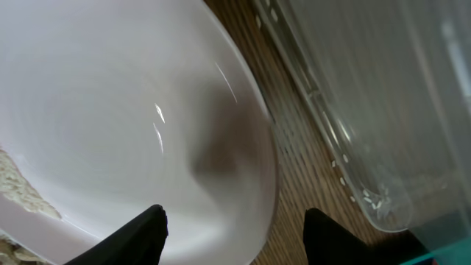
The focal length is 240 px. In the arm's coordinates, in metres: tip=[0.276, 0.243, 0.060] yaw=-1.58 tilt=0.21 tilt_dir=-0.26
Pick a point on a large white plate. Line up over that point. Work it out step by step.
Large white plate: pixel (135, 131)
Where the gripper would land: (229, 160)
Offset right in the picture ≈ -0.060 m
Offset up in the picture ≈ 0.018 m
Picture right, in the arm's axes = (cos(yaw), sin(yaw)) = (cos(-1.58), sin(-1.58)) = (-0.009, -1.000)
Picture up, in the arm's axes = (-sin(yaw), cos(yaw)) = (1.000, -0.009)
Move = offset right * picture right + offset up * picture up = -0.060 * (-0.009, -1.000) + 0.018 * (1.000, -0.009) = (0.019, 0.060) m
New position = tip + move = (0.276, 0.243) + (0.019, 0.060) = (0.295, 0.303) m
Distance to move = sqrt(0.019^2 + 0.060^2) = 0.063 m
Lined up before moving (within 0.02 m)? 0.063 >= 0.02, so no
